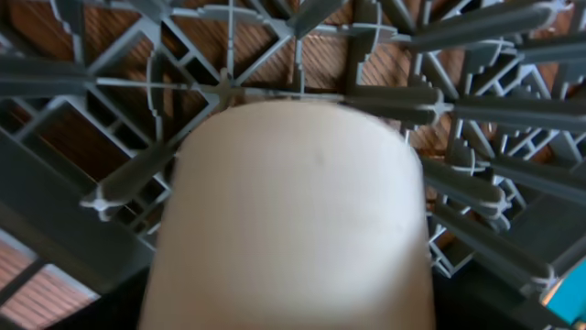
Calculate the gripper-frame translation, excluding approach, that aligns the gripper with the white cup. I need it in inches.
=> right: 0.0; up: 1.4
